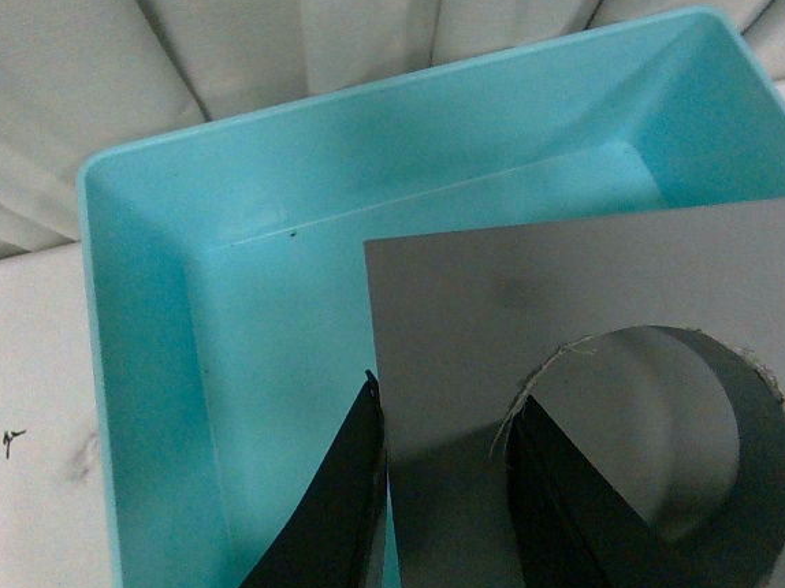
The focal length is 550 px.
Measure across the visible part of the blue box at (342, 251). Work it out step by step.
True size ~ 31.9 cm
Edges: (100, 416), (701, 8)
Apparent size = sqrt((701 - 100)**2 + (416 - 8)**2) = 726 px
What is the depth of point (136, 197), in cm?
26.1
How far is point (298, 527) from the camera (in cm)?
6.6
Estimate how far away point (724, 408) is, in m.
0.105
